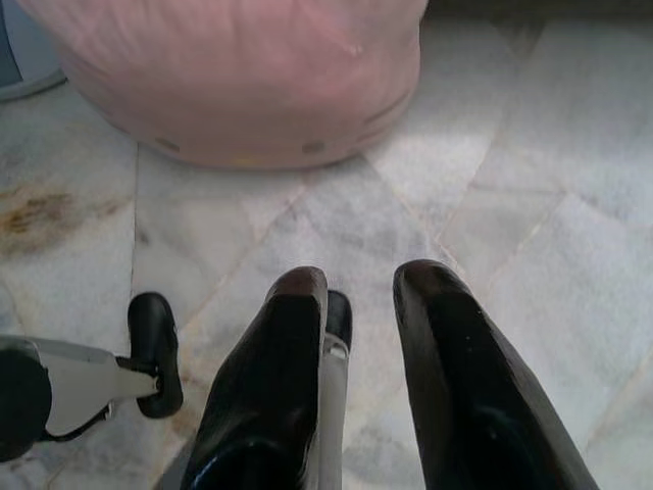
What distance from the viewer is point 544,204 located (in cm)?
64.3

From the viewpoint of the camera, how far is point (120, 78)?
414 mm

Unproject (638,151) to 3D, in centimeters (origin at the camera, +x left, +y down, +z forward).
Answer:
(-49.3, -14.0, 64.6)

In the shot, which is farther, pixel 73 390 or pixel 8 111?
pixel 8 111

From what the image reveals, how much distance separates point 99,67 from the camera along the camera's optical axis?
407 mm

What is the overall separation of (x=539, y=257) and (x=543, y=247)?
1.7 centimetres

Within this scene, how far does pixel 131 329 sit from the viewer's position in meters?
0.628

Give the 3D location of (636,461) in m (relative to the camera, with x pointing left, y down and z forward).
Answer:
(-0.468, 0.334, 0.621)

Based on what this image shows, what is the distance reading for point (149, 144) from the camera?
1.889ft

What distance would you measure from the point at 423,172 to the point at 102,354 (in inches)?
19.93

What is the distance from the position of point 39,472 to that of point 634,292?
970mm

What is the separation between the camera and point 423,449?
7.6cm

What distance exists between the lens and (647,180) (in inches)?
25.27

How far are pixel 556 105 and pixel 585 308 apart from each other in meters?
0.323

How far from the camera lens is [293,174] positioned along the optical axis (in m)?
0.658

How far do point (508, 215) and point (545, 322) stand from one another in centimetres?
17.3

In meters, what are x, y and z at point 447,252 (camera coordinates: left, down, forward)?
(-0.189, 0.019, 0.642)

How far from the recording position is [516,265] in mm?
638

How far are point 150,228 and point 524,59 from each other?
26.14 inches

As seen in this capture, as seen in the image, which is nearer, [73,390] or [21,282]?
[73,390]

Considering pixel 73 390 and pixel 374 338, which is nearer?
pixel 73 390
